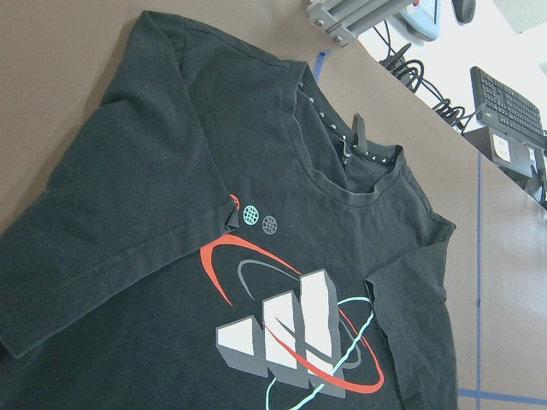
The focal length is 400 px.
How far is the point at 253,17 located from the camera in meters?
0.405

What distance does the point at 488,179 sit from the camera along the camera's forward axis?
2.340 ft

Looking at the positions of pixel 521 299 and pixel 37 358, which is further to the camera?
pixel 521 299

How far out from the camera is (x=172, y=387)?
0.957ft

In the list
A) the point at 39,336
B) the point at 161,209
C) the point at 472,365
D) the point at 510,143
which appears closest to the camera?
the point at 39,336

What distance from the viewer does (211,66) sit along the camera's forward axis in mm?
357

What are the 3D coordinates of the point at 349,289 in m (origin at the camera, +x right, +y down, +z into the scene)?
(0.081, 0.089, 0.429)

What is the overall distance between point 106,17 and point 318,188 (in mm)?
245

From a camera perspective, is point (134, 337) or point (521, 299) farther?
point (521, 299)

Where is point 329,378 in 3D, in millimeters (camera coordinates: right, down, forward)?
(55, 170, 394)

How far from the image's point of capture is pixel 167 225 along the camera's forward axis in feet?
1.010

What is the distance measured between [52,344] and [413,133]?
505 mm

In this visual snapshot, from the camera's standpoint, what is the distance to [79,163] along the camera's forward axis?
269 millimetres

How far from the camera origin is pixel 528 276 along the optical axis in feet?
2.506

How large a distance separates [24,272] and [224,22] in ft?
0.914

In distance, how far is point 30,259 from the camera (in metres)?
0.239

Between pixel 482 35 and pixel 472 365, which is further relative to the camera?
pixel 482 35

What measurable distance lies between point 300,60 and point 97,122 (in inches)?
9.57

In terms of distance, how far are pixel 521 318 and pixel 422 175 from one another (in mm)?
366

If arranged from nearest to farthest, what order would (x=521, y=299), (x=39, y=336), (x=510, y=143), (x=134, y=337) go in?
1. (x=39, y=336)
2. (x=134, y=337)
3. (x=521, y=299)
4. (x=510, y=143)

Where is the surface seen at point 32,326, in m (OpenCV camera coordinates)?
(-0.139, 0.069, 0.228)

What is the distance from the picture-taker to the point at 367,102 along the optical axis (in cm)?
50.7

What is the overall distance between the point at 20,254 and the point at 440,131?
1.916ft
